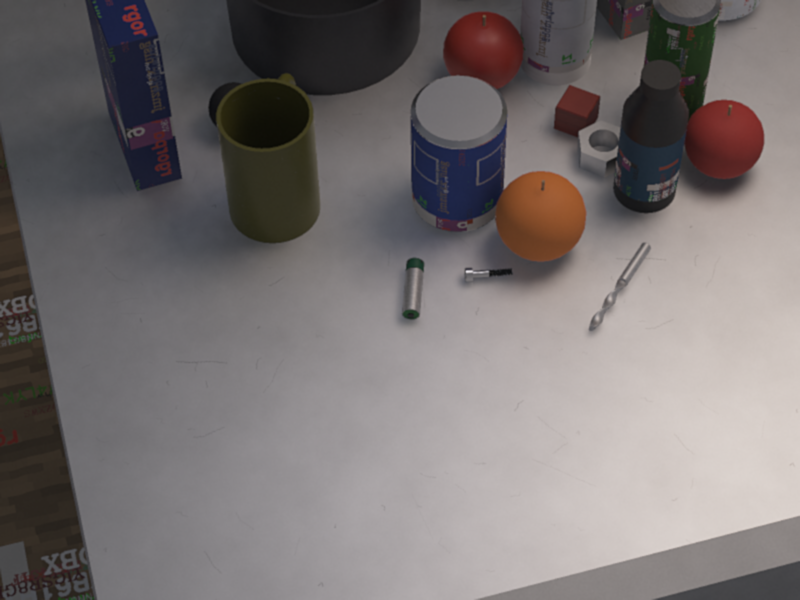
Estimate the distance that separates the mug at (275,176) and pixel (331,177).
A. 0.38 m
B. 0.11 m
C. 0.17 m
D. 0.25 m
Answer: B. 0.11 m
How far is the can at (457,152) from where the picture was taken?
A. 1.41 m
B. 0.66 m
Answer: A. 1.41 m
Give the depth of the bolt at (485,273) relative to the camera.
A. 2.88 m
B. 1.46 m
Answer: B. 1.46 m
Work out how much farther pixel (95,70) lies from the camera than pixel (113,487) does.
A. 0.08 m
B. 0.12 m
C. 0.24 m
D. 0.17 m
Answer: C. 0.24 m
